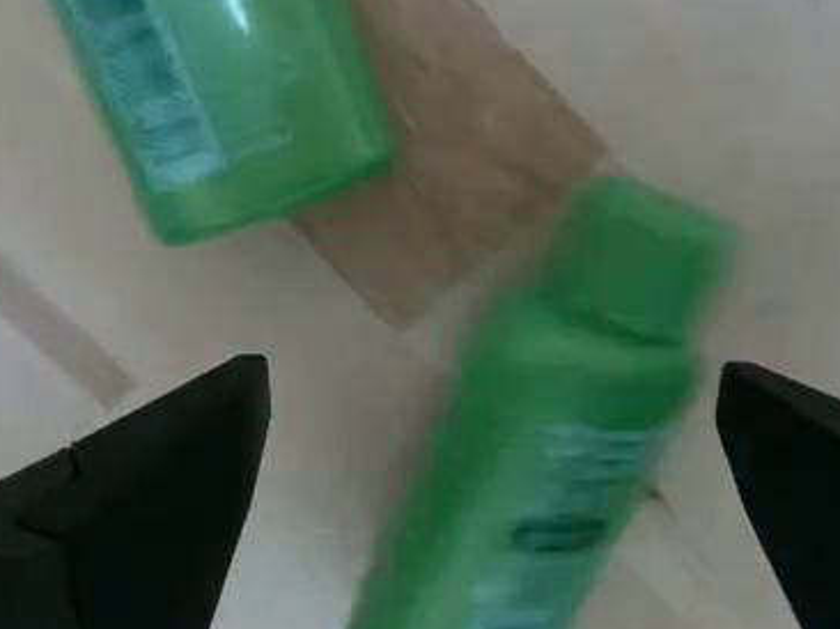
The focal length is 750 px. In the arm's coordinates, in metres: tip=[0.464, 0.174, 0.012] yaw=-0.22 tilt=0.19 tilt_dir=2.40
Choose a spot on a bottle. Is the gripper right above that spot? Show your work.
Bottle: at (574, 384)
Where the gripper would land: (498, 389)
Gap right in the image ≈ 0.011 m
Gap up in the image ≈ 0.003 m
Image right, in the arm's axes = (cos(yaw), sin(yaw)) = (cos(-0.22), sin(-0.22)) = (0.976, -0.218)
Image up, in the arm's axes = (-sin(yaw), cos(yaw)) = (0.218, 0.976)
Move = gap right × image right + gap up × image up = 0.011 × (0.976, -0.218) + 0.003 × (0.218, 0.976) = (0.011, 0.001) m
Target = tip + move = (0.464, 0.174) + (0.011, 0.001) = (0.475, 0.175) m
Distance to move = √(0.011² + 0.001²) = 0.011 m
Lined up (within 0.02 m)? 0.011 < 0.02, so yes
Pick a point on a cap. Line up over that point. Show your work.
Cap: at (636, 260)
Where the gripper would land: (498, 389)
Gap right in the image ≈ 0.018 m
Gap up in the image ≈ 0.019 m
Image right, in the arm's axes = (cos(yaw), sin(yaw)) = (cos(-0.22), sin(-0.22)) = (0.976, -0.218)
Image up, in the arm's axes = (-sin(yaw), cos(yaw)) = (0.218, 0.976)
Move = gap right × image right + gap up × image up = 0.018 × (0.976, -0.218) + 0.019 × (0.218, 0.976) = (0.022, 0.015) m
Target = tip + move = (0.464, 0.174) + (0.022, 0.015) = (0.486, 0.189) m
Distance to move = √(0.022² + 0.015²) = 0.027 m
Lined up before the move (within 0.02 m)? 0.027 ≥ 0.02, so no
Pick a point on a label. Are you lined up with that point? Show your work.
Label: at (127, 30)
Where the gripper would land: (498, 389)
Gap right in the image ≈ -0.047 m
Gap up in the image ≈ 0.050 m
Image right, in the arm's axes = (cos(yaw), sin(yaw)) = (cos(-0.22), sin(-0.22)) = (0.976, -0.218)
Image up, in the arm's axes = (-sin(yaw), cos(yaw)) = (0.218, 0.976)
Move = gap right × image right + gap up × image up = -0.047 × (0.976, -0.218) + 0.050 × (0.218, 0.976) = (-0.035, 0.059) m
Target = tip + move = (0.464, 0.174) + (-0.035, 0.059) = (0.429, 0.233) m
Distance to move = √((-0.035)² + 0.059²) = 0.069 m
Lined up (within 0.02 m)? 0.069 ≥ 0.02, so no
